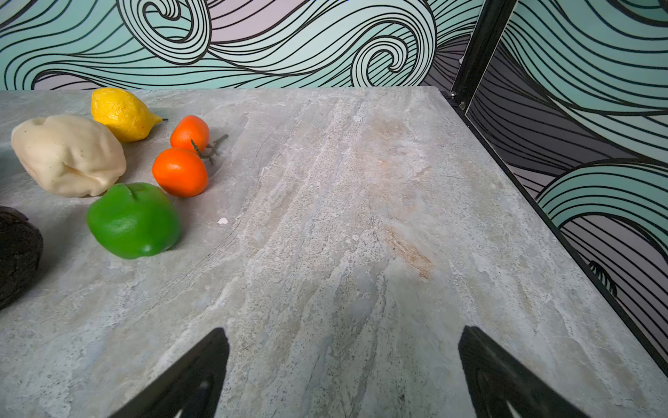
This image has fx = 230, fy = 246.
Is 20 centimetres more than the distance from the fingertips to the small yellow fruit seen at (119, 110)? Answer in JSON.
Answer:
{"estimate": false}
